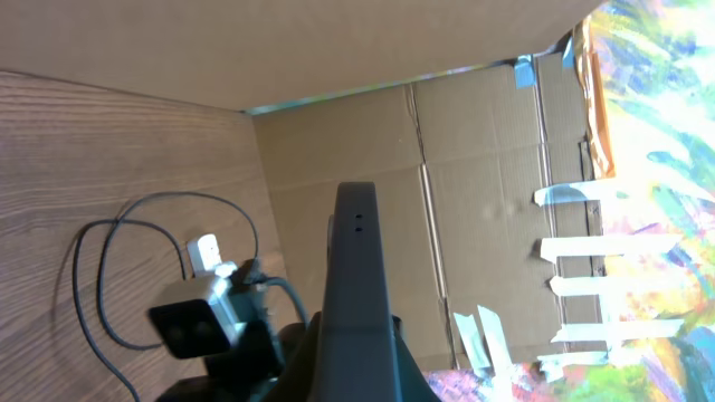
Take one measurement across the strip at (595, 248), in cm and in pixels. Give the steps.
True span ≈ 32.3 cm
Opposite edges: (541, 251), (674, 244)
Apparent span = √((674 − 541)² + (251 − 244)²) = 133 px
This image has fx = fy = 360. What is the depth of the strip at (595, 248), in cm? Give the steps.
Depth = focal length × true span ÷ apparent span = 360 × 32.3 ÷ 133 = 87.4 cm
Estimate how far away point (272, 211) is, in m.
1.049
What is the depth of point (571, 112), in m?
0.896
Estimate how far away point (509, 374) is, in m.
1.025
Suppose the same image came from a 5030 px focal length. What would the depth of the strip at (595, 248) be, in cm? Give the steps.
Depth = focal length × true span ÷ apparent span = 5030 × 32.3 ÷ 133 = 1221.6 cm
